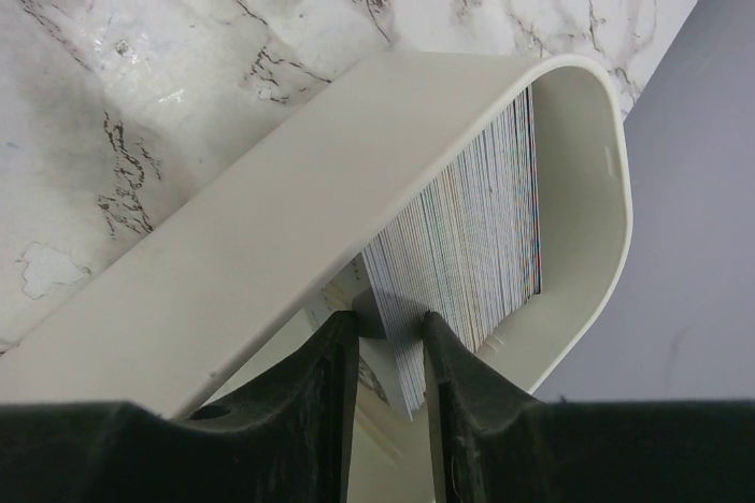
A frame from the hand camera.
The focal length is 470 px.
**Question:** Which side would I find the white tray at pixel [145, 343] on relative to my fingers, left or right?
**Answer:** Looks like left.

